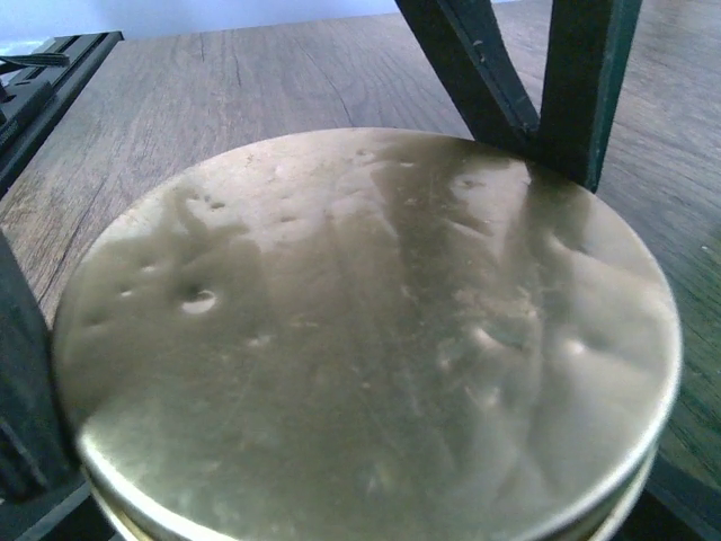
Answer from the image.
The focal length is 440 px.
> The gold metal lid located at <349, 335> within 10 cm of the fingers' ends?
Yes
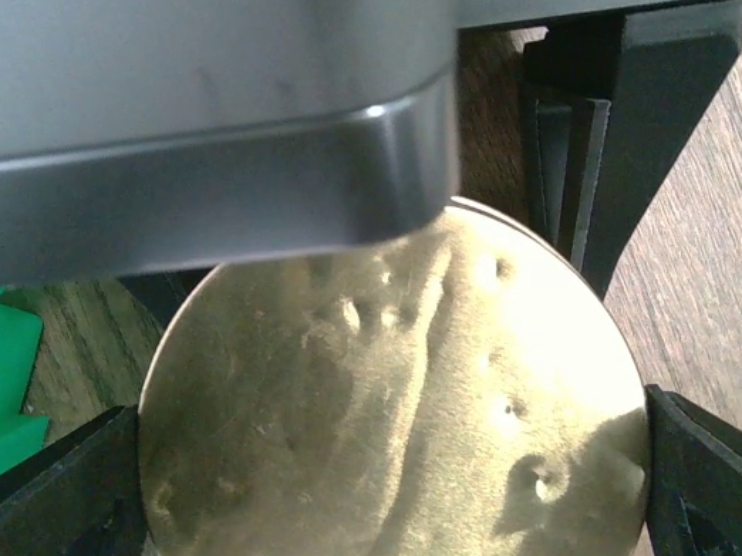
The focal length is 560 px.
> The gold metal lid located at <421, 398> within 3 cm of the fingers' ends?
Yes
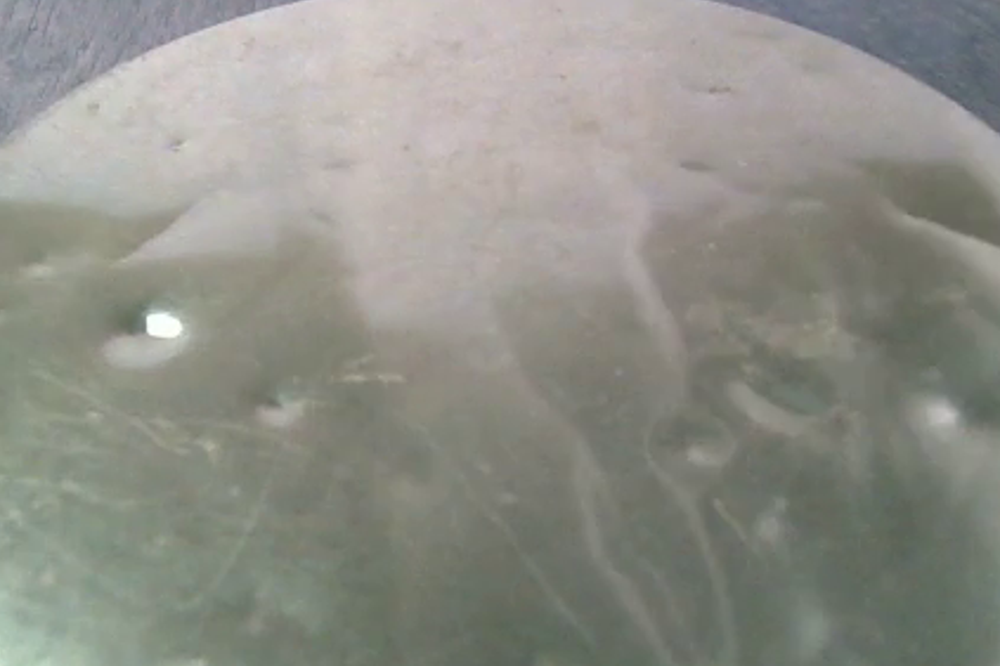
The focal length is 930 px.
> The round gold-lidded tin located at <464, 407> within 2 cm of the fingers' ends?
No
